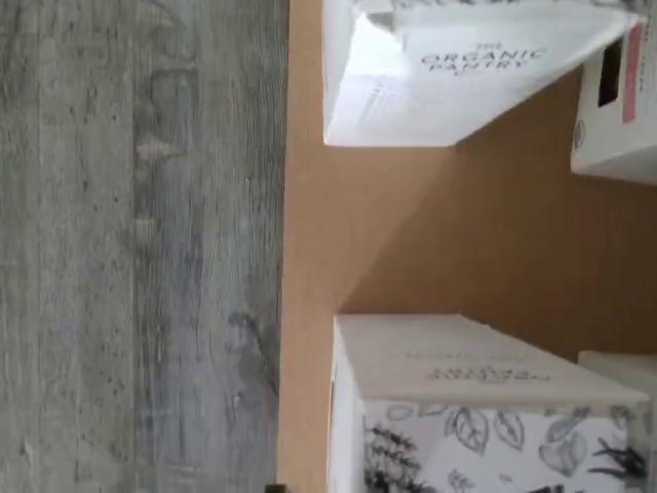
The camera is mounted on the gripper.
Behind the point at (330, 205), at a greater camera distance, sits the point at (198, 288), by 6.7cm.
Measured from the camera, the point at (125, 82) is 37.2cm away.
Comparing the point at (334, 231) and the point at (256, 421), the smaller distance from the camera belongs to the point at (334, 231).
The point at (131, 96) sits 37.3cm from the camera.
From where the picture was taken, the point at (116, 45) is about 37.1cm away.
